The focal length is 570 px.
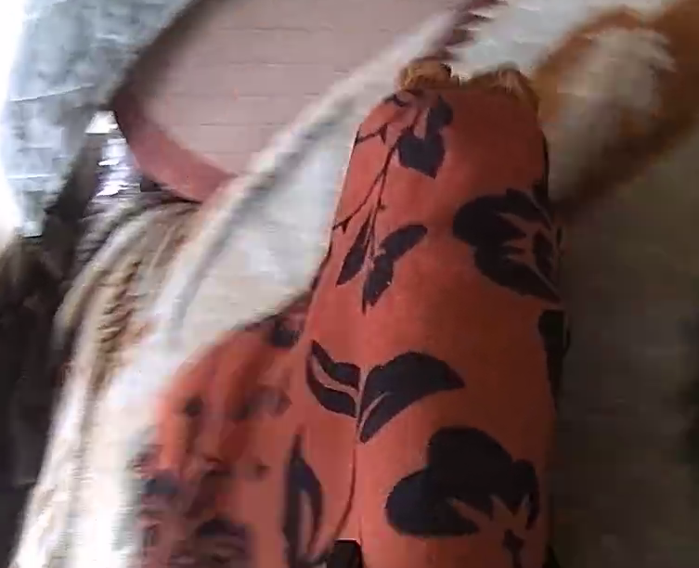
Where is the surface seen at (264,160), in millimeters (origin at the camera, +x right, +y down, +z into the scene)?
(-75, -109, 488)

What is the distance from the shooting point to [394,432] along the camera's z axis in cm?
11.4

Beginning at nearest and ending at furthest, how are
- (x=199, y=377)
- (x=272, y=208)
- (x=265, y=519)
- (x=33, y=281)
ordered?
(x=265, y=519), (x=199, y=377), (x=272, y=208), (x=33, y=281)

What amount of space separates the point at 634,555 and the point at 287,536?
0.340 feet

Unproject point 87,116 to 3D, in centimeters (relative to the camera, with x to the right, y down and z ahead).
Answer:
(-25.2, -17.0, 49.4)

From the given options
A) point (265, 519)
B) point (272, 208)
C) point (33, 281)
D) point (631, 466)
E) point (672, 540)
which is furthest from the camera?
point (33, 281)

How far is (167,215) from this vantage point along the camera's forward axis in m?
0.626

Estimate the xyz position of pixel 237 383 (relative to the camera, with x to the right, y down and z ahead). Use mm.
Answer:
(-46, 39, 228)

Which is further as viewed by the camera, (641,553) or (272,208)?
(272,208)

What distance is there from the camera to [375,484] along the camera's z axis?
0.111 metres

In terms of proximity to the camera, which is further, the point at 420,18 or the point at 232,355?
the point at 420,18

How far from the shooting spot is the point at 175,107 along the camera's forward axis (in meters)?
0.537

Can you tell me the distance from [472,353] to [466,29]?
29.7 centimetres

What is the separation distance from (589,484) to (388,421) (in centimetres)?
7.7

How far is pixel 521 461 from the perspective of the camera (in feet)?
0.349

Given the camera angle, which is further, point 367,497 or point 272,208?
point 272,208

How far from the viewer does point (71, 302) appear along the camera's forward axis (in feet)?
2.136

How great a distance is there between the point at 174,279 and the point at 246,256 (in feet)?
0.455

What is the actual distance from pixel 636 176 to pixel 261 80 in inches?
15.22

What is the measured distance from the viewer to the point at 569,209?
0.698 ft

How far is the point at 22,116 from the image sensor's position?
0.491 m

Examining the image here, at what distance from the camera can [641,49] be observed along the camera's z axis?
224 mm

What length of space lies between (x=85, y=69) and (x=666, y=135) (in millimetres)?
458
